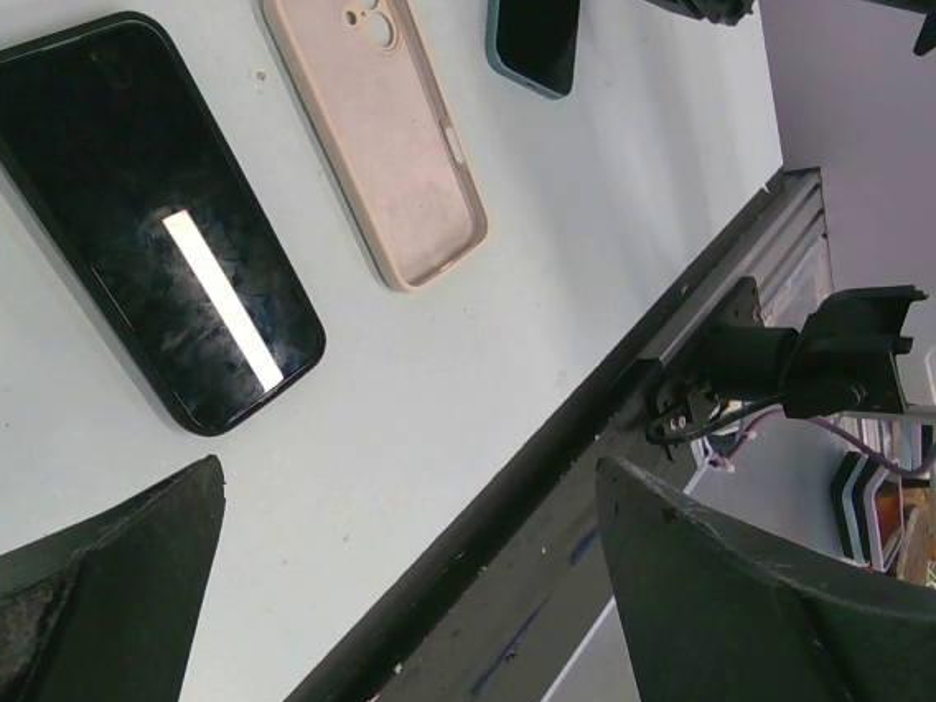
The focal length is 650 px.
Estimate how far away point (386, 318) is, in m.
0.328
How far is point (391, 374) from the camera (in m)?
0.332
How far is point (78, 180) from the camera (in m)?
0.222
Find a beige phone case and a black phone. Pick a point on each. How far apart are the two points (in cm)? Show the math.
Beige phone case: pixel (373, 102), depth: about 31.0 cm
Black phone: pixel (91, 112), depth: about 22.3 cm
Offset across the image: about 10.2 cm
Depth offset = 31.0 - 22.3 = 8.7 cm
Distance = sqrt(offset across the image^2 + depth offset^2) = sqrt(10.2^2 + 8.7^2) = 13.4 cm
